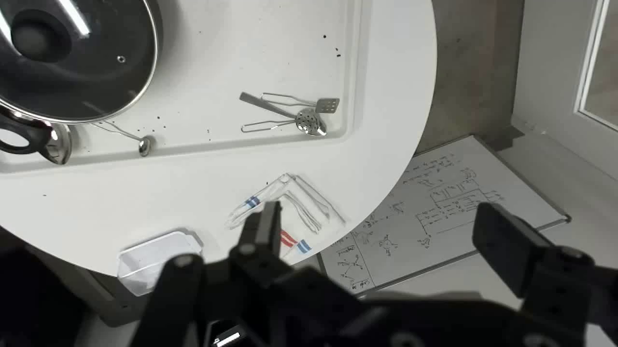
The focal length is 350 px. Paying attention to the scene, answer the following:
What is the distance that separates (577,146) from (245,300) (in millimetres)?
1582

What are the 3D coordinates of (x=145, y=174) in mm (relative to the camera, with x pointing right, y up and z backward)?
(-320, 0, -688)

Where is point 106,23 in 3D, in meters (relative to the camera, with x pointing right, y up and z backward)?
(-0.301, 0.225, -0.526)

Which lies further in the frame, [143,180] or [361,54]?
[143,180]

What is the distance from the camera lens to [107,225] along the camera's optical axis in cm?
74.3

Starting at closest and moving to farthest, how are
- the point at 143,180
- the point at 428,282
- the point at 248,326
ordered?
the point at 248,326 < the point at 143,180 < the point at 428,282

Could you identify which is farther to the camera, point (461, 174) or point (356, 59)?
point (461, 174)

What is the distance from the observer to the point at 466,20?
1368 mm

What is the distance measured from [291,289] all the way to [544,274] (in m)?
0.070

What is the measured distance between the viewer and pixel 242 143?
687 millimetres

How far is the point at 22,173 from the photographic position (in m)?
0.639

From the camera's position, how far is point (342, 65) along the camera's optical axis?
2.082 feet

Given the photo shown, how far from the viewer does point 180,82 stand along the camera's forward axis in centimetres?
60.1

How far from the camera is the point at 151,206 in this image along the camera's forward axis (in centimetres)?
73.4

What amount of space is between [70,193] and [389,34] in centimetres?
66.4

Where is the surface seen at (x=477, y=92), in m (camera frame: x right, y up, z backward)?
(0.737, 0.363, -1.556)

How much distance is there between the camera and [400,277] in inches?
47.72

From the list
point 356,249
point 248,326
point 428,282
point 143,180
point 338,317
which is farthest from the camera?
point 356,249

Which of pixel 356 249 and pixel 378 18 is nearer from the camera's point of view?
pixel 378 18

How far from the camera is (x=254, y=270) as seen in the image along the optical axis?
4.22 inches

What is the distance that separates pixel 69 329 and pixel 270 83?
5.661 ft

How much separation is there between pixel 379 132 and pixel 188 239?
48.0 cm

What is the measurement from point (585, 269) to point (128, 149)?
0.691 meters
